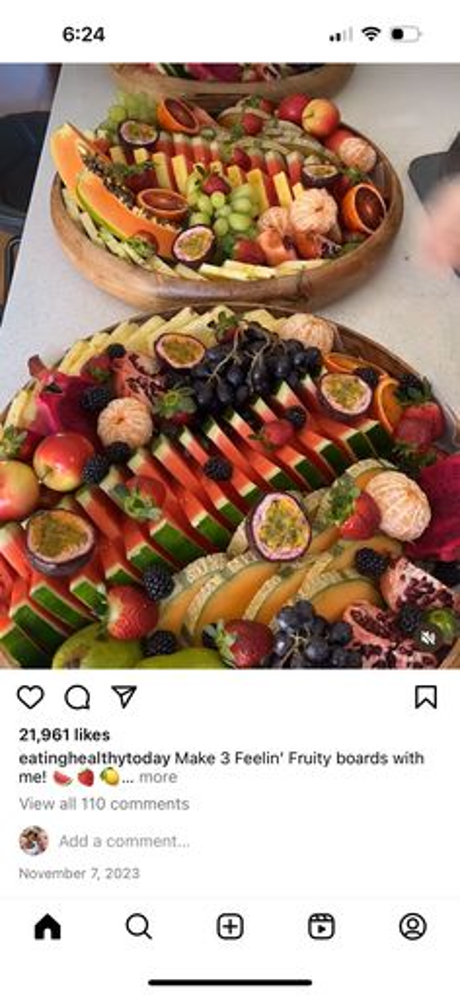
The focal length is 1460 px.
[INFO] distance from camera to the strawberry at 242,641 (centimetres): 118.5
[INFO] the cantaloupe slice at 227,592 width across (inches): 1.6
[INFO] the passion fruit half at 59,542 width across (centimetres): 5.8
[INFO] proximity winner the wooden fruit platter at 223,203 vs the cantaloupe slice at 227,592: cantaloupe slice
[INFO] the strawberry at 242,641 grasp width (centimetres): 3.7
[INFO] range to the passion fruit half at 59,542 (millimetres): 1276
